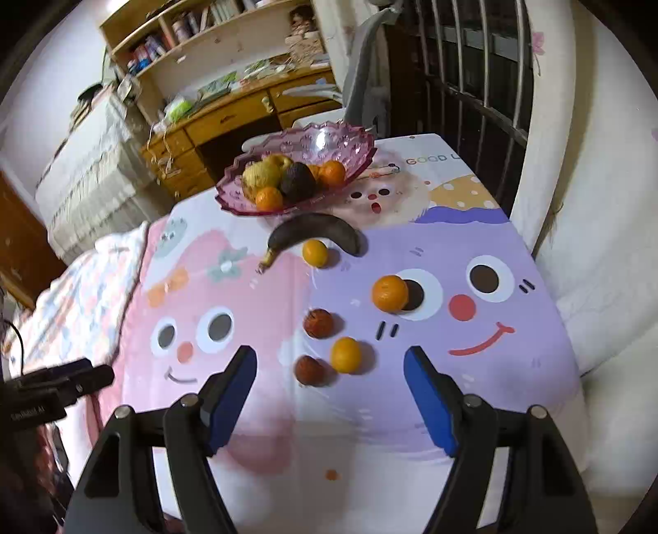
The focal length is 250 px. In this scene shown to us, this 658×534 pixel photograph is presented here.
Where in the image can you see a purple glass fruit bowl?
(350, 143)

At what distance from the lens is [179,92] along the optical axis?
109.1cm

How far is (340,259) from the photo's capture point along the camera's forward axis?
0.325 m

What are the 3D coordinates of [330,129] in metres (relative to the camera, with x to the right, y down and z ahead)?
(0.000, -0.294, 0.418)

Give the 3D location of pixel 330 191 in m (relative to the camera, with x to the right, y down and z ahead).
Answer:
(0.000, -0.113, 0.296)

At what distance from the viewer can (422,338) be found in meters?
0.247

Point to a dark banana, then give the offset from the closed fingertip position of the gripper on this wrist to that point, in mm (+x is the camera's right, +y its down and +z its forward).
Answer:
(316,234), offset (-19, -103, 211)

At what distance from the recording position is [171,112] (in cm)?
98.3

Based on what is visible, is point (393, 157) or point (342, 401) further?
point (393, 157)

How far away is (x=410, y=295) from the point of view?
276 mm

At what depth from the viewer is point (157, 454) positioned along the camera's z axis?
0.228m

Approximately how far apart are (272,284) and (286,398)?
0.150 m

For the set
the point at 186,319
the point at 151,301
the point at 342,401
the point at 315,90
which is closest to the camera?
the point at 342,401

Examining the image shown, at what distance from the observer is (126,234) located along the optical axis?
782mm

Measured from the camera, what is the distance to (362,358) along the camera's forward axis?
0.828 feet

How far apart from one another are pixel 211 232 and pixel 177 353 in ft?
0.762

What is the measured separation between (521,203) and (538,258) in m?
0.087

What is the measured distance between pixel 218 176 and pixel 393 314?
1.461m

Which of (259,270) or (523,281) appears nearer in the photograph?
(523,281)
